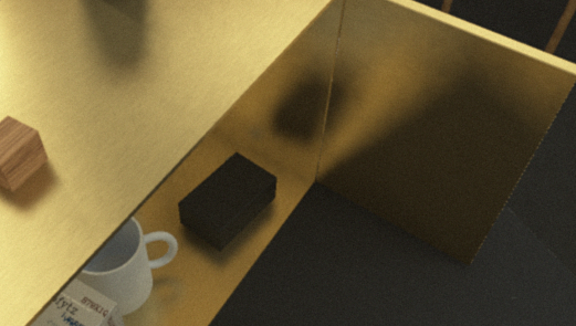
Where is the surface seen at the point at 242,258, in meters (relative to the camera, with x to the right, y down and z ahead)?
(-0.057, 0.119, 0.754)

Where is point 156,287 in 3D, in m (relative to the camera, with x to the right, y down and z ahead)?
(-0.159, 0.151, 0.718)

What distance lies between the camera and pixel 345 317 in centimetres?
71.7

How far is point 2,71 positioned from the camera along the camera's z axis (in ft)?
1.650

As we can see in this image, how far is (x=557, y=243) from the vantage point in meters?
1.670

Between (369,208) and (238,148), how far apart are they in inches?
8.13

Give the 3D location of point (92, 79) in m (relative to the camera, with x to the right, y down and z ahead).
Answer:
(-0.166, -0.071, 0.503)

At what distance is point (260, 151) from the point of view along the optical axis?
865mm

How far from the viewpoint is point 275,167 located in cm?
85.6

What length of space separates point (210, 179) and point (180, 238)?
3.34 inches

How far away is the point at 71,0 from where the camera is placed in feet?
1.882

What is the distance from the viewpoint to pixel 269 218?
2.616 ft

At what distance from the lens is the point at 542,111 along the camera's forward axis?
0.580 metres

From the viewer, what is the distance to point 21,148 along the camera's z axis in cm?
41.1
